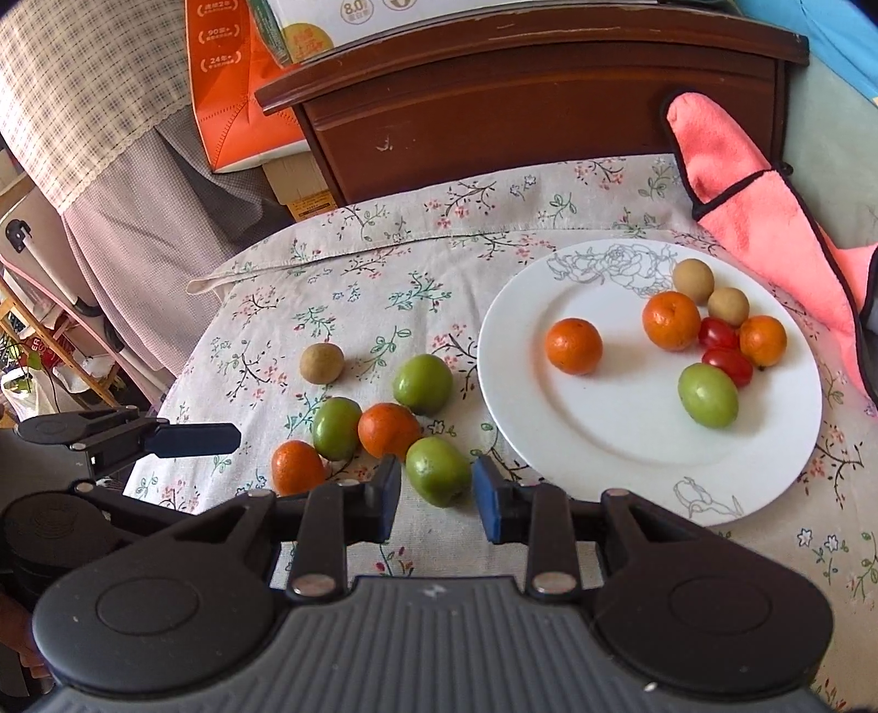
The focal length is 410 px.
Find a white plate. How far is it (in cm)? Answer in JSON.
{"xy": [617, 426], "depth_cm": 18.2}
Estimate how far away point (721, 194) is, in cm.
23.7
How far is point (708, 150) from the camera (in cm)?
23.6
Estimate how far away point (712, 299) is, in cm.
19.5
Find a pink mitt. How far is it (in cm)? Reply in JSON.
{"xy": [745, 201], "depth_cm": 22.7}
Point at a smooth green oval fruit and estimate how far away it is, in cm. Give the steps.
Location: (333, 429)
Edges: (334, 461), (337, 397)
Size in the image = √((337 − 334)² + (461 − 397)²) = 64 px
Actual size ≈ 3.4 cm
Distance from the camera = focal length × actual size / size in the image = 410 × 3.4 / 64 = 21.8 cm
